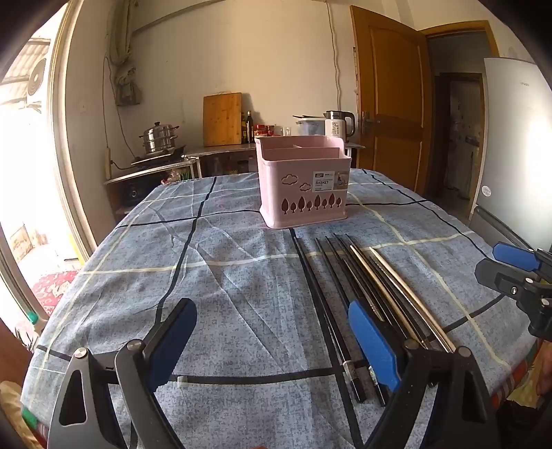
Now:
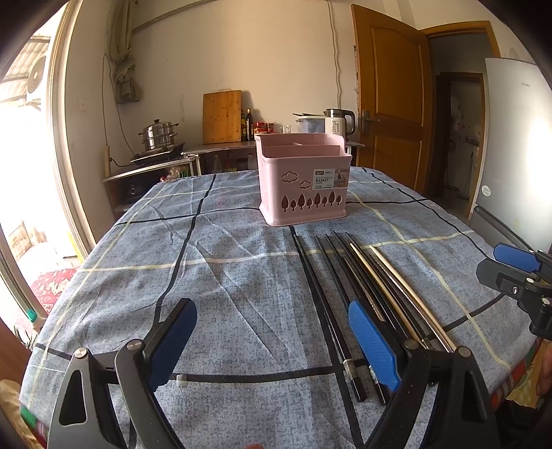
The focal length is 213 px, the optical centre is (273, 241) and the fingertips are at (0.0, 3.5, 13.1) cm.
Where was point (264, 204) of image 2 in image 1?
[264, 207]
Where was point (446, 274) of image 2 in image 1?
[446, 275]
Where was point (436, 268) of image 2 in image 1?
[436, 269]
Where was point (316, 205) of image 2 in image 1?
[316, 207]
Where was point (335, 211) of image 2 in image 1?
[335, 213]
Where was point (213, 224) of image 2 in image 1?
[213, 226]
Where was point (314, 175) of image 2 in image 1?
[314, 177]
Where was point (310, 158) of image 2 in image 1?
[310, 160]
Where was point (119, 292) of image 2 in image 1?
[121, 294]
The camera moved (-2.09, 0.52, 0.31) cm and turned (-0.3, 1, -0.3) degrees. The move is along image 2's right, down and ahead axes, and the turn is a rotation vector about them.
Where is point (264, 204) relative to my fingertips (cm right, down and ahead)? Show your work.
Same point in image 1: (264, 207)
Lens distortion: small
With the camera's turn undone = (264, 207) rotated by (0.3, -1, 0.3) degrees = (260, 206)
Parallax in x = 260 - 264 = -4 px, too small to triangulate
Depth by eye ≈ 37.5 cm
Right of the camera = (x - centre x) · depth / focal length = (264 - 273) · 37.5 / 213 = -1.6 cm
Down from the camera = (y - centre y) · depth / focal length = (204 - 241) · 37.5 / 213 = -6.5 cm
Offset = (right, down, depth) - fingertips = (-1.6, -6.5, 37.5) - (0.0, 3.5, 13.1) = (-1.6, -10.0, 24.4) cm
Would the fingertips close on that exact spot? no
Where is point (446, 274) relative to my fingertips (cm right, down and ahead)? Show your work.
Same point in image 1: (446, 275)
Lens distortion: too large to triangulate
Depth by eye ≈ 21.4 cm
Right of the camera ≈ 23.5 cm
Down from the camera ≈ 4.4 cm
Offset = (right, down, depth) - fingertips = (23.5, 4.4, 21.4) - (0.0, 3.5, 13.1) = (23.5, 0.9, 8.3) cm
Would the fingertips close on that exact spot? no
